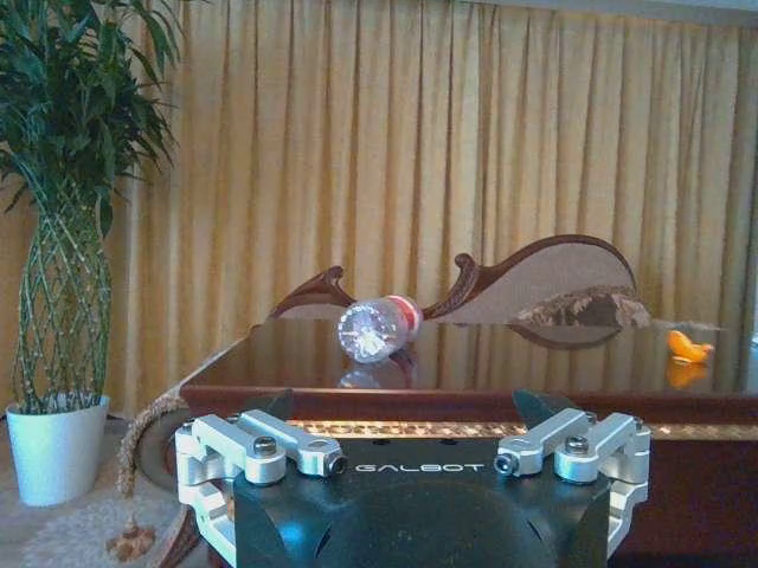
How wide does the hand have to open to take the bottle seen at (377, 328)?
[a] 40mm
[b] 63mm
[b]
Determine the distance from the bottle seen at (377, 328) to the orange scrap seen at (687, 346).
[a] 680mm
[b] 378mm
[b]
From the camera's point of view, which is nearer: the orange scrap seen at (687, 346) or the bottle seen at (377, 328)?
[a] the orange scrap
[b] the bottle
[b]
